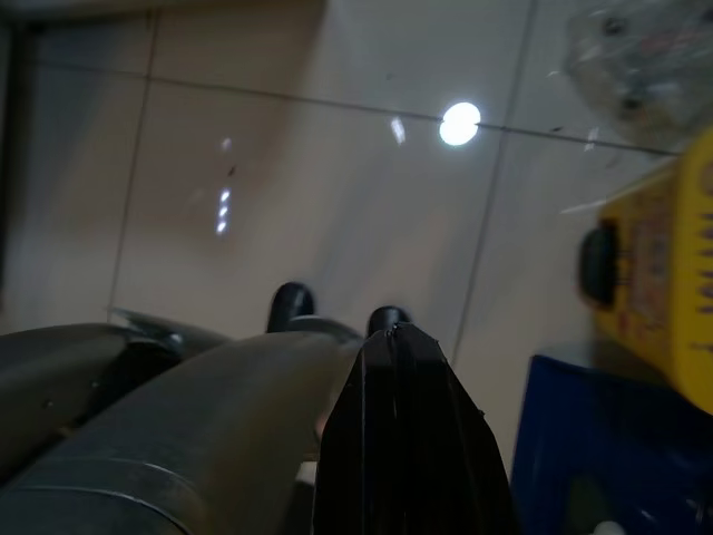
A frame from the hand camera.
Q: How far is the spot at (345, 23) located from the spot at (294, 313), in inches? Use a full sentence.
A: The distance of the spot at (345, 23) from the spot at (294, 313) is about 16.7 in.
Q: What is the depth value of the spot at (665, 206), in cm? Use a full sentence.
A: The distance from the camera to the spot at (665, 206) is 39.0 cm.
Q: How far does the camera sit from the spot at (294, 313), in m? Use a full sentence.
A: The z-distance from the camera to the spot at (294, 313) is 0.642 m.
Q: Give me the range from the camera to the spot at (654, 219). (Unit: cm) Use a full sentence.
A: Seen from the camera, the spot at (654, 219) lies at a depth of 41.4 cm.
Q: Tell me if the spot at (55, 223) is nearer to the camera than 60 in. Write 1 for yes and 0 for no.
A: 1
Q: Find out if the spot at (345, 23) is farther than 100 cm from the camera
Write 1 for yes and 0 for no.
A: 0
